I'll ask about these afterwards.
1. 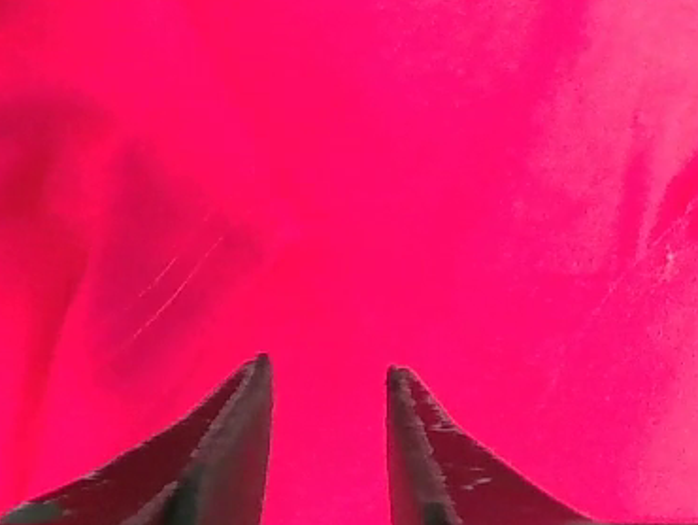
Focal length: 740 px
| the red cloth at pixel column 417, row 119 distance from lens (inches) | 8.1 |
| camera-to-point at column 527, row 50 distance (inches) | 8.4 |
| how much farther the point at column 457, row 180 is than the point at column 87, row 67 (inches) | 1.9 |
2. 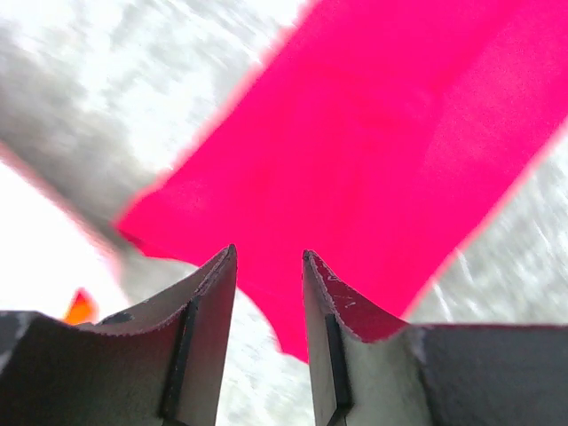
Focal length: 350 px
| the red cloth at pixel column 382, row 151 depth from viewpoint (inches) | 10.8 |
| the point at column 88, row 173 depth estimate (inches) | 10.7 |
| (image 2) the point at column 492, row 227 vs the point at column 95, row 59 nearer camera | point at column 95, row 59 |
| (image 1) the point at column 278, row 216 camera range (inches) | 7.8 |
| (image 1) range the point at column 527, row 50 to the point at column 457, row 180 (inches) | 1.7 |
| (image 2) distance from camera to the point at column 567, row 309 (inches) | 12.8 |
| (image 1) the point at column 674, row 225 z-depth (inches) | 9.9 |
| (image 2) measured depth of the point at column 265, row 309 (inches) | 12.0 |
